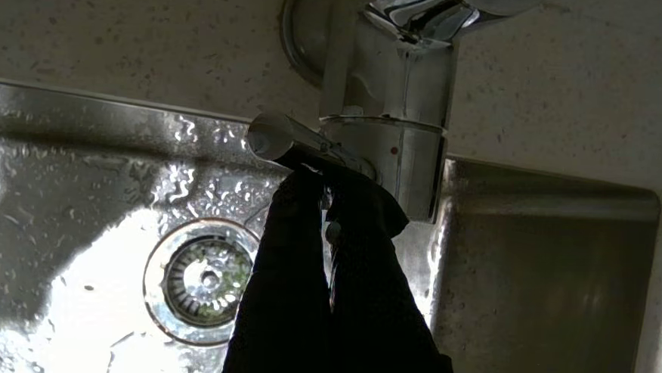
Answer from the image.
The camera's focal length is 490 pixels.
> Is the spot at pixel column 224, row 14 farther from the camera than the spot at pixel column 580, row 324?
no
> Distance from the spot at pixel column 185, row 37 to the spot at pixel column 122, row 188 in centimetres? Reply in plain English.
Straight-line distance, the spot at pixel column 122, row 188 to the spot at pixel column 185, row 37: 22.7 cm.
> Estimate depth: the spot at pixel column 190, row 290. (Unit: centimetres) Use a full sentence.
Looking through the camera, the spot at pixel column 190, row 290 is about 42.5 cm away.
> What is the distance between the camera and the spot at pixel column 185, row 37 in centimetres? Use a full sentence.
Measured from the camera, the spot at pixel column 185, row 37 is 21.3 cm away.
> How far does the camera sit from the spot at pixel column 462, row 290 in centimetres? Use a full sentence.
Along the camera's viewing axis, the spot at pixel column 462, row 290 is 50.4 cm out.
